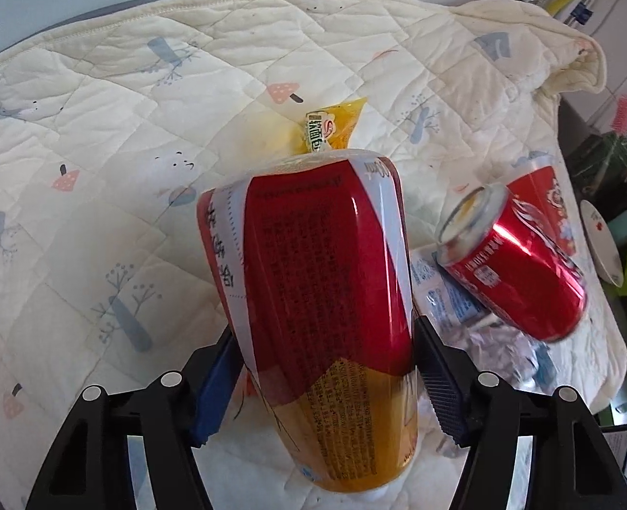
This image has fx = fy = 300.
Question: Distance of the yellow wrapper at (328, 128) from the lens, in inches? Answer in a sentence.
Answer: The distance from the camera to the yellow wrapper at (328, 128) is 7.7in.

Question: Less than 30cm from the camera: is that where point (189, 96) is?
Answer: Yes

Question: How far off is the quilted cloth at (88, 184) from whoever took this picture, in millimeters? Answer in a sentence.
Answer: From where the picture was taken, the quilted cloth at (88, 184) is about 181mm away.

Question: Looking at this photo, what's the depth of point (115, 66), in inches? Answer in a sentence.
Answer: Point (115, 66) has a depth from the camera of 6.2in.

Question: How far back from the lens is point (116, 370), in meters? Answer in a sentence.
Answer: The distance from the camera to point (116, 370) is 0.142m.

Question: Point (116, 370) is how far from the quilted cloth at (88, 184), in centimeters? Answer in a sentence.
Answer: Going straight from the quilted cloth at (88, 184) to point (116, 370) covers 14.4cm.

